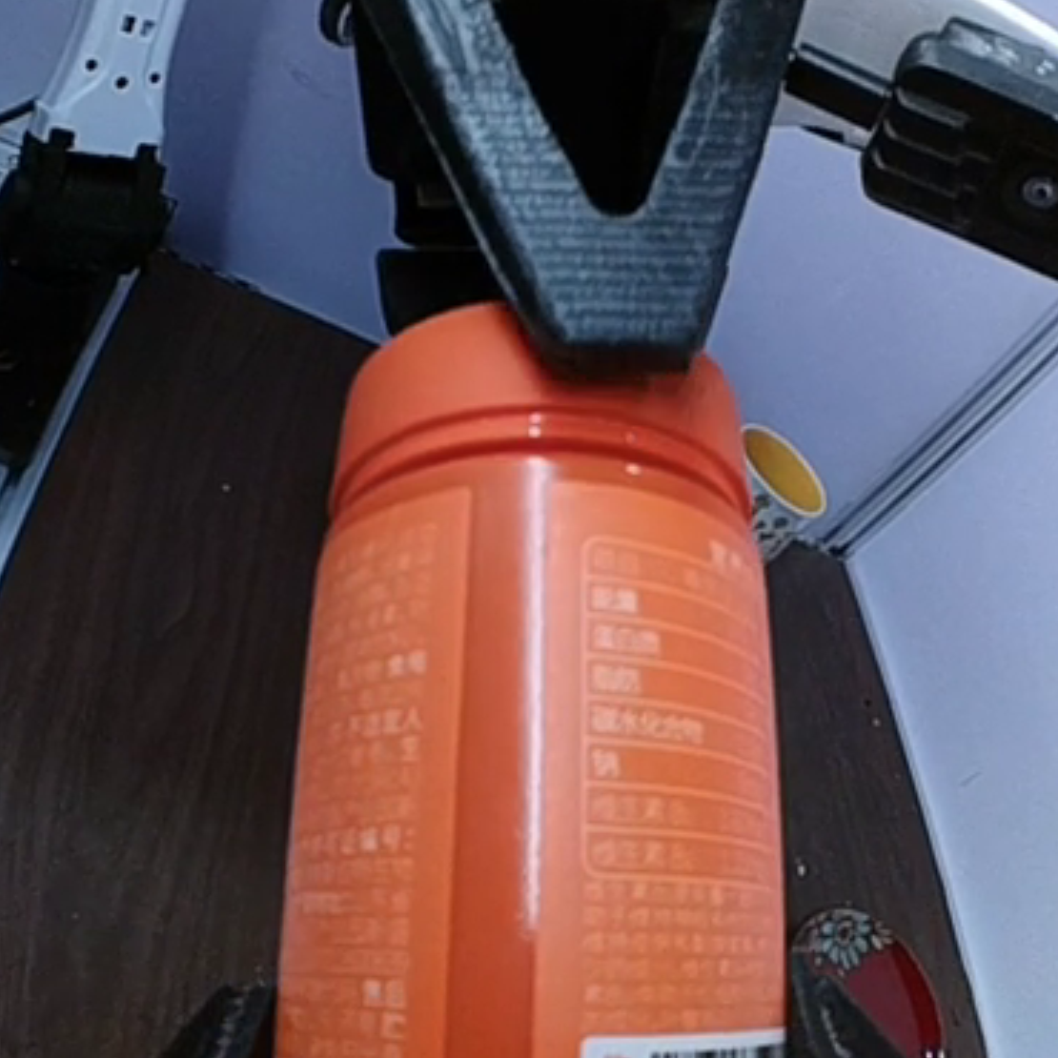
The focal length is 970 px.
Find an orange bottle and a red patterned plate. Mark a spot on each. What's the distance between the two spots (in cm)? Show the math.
Orange bottle: pixel (536, 982), depth ~ 6.9 cm
Red patterned plate: pixel (842, 945), depth ~ 56.9 cm
Difference in the image plane ~ 33.0 cm
Depth difference = 56.9 - 6.9 = 50.0 cm
Distance = sqrt(difference in the image plane**2 + depth difference**2) = sqrt(33.0**2 + 50.0**2) = 59.9 cm
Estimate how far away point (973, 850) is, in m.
0.707
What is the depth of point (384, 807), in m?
0.080
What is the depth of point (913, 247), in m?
0.764
